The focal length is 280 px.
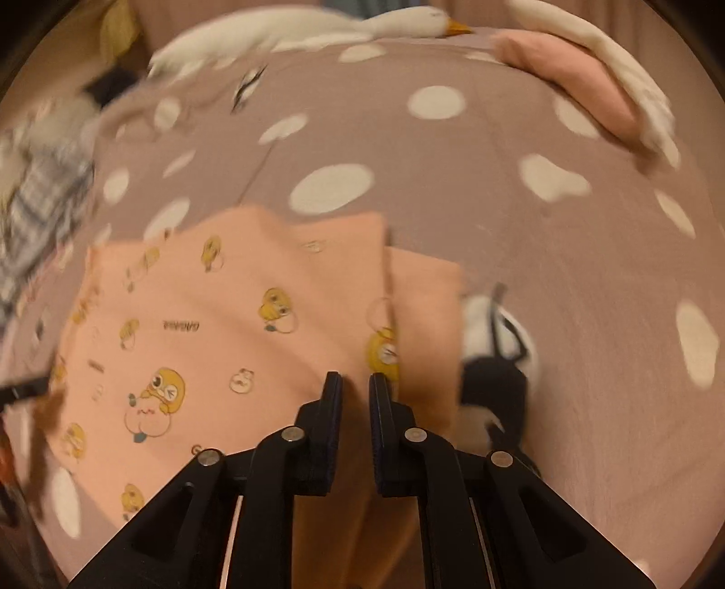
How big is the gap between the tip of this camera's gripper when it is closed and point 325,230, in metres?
0.089

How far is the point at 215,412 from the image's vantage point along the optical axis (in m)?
0.107

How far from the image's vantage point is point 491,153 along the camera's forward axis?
7.95 inches

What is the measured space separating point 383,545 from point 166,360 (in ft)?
0.453

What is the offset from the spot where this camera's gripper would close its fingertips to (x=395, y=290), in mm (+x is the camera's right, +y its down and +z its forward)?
(15, -46, 2)

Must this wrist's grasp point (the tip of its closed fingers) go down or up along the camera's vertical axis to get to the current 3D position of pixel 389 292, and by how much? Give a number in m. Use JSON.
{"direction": "up", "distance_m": 0.045}

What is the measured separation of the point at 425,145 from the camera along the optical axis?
0.222 meters

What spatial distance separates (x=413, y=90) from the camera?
0.844ft

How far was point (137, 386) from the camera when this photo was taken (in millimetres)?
121

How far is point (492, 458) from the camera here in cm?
6.4

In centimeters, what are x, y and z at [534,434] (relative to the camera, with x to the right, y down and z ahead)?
(7.6, 5.4, 9.7)

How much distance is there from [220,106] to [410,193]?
1.355ft

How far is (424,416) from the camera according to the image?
4.29 inches

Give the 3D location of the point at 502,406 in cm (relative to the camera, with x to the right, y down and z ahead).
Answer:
(6.1, 4.2, 10.6)

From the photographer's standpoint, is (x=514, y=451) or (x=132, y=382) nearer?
(x=514, y=451)

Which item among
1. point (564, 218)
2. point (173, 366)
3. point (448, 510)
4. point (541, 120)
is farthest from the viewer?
point (541, 120)

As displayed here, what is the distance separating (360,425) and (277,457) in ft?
0.139

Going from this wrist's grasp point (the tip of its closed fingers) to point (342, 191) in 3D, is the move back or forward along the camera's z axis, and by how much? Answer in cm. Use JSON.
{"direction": "forward", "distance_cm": 7.4}

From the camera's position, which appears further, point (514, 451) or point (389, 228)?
point (389, 228)

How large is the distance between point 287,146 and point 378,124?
0.340ft

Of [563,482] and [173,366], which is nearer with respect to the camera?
[563,482]

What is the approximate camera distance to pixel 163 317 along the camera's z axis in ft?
0.453

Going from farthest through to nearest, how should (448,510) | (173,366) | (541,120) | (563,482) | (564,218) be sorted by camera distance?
(541,120) > (564,218) > (173,366) > (563,482) > (448,510)

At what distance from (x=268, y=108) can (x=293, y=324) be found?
1.209ft

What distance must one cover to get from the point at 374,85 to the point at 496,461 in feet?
1.283

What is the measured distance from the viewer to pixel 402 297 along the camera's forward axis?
5.06 inches

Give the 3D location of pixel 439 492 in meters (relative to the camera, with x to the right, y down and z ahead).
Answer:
(0.018, 0.042, 0.053)
